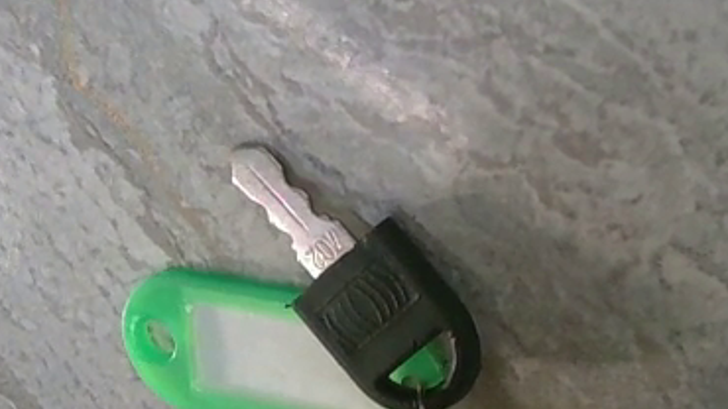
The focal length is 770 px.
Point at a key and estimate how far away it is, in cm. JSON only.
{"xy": [376, 303], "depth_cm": 9.2}
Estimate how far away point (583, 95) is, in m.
0.080
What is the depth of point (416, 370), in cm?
9.5
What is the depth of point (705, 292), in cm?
8.3
